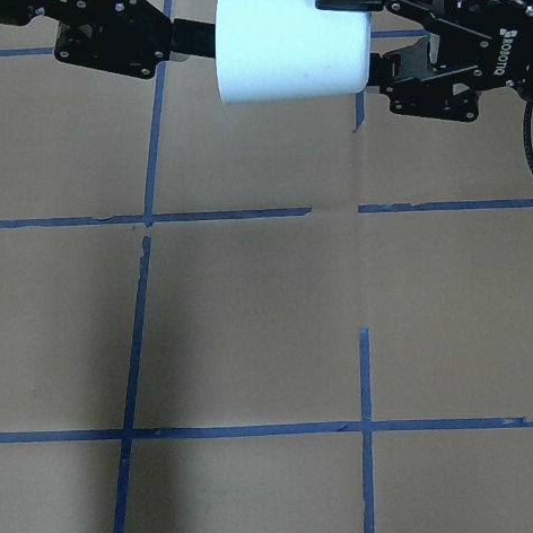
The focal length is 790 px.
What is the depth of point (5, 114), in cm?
96.1
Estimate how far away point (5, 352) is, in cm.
83.5
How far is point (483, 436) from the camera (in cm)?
77.4
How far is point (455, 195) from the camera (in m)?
0.89
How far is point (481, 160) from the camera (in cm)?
90.1
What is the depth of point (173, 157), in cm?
92.5
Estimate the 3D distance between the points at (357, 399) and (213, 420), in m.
0.15
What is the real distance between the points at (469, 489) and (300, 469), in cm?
16.3
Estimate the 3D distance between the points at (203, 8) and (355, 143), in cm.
28.0
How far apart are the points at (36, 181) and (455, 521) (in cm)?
59.7
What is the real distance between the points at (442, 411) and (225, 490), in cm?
22.6
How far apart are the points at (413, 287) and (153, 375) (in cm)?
28.8
